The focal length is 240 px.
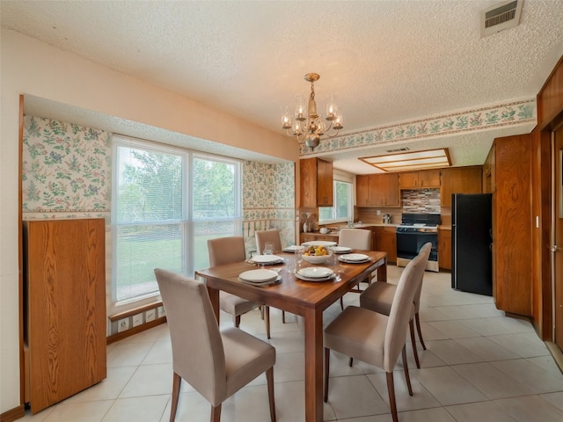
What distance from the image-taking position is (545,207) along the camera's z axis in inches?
88.4

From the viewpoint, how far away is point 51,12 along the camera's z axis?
4.64ft

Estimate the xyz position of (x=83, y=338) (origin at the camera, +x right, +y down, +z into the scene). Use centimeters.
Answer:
(-144, 92, 176)

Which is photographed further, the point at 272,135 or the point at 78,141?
the point at 272,135

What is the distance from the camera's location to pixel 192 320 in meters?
1.20

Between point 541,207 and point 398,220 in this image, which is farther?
point 398,220

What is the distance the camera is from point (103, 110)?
75.7 inches

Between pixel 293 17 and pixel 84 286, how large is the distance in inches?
89.8

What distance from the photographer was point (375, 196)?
588 cm

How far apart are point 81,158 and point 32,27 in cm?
97

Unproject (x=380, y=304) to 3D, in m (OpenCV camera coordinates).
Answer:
(0.86, 0.81, 2.12)

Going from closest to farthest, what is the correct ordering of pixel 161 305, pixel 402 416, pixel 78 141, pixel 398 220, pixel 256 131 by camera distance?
pixel 402 416 → pixel 78 141 → pixel 161 305 → pixel 256 131 → pixel 398 220

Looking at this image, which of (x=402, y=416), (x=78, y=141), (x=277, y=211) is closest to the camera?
(x=402, y=416)

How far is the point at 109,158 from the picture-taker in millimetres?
2363

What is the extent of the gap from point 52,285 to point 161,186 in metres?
1.43

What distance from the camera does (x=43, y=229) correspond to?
5.26 feet

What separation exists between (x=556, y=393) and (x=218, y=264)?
2757mm

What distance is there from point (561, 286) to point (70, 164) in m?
4.26

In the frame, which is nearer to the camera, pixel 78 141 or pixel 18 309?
pixel 18 309

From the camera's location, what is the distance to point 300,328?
2602 millimetres

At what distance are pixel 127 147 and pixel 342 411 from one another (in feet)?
9.70

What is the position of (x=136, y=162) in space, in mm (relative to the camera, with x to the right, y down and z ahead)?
(-1553, -524, 2613)

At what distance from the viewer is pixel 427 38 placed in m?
1.60
